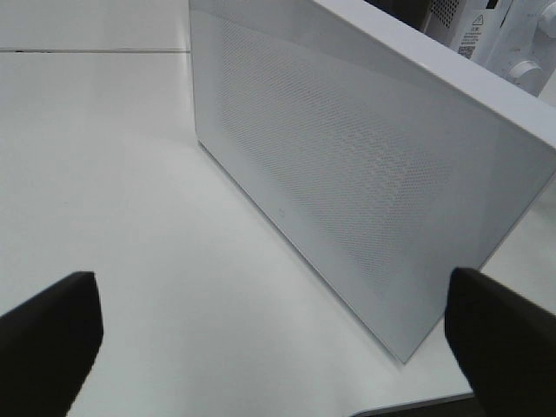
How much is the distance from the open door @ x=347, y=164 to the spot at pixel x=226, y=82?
0.162 m
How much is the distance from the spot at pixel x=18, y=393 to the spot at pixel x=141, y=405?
0.280 m
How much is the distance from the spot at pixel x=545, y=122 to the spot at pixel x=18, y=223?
0.448 m
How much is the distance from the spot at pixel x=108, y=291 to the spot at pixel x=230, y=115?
0.200 m
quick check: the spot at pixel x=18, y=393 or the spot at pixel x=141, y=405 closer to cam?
the spot at pixel x=18, y=393
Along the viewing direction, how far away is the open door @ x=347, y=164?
0.308 m
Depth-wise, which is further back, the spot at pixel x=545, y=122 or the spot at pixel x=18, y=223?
the spot at pixel x=18, y=223
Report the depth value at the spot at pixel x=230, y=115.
0.426 m
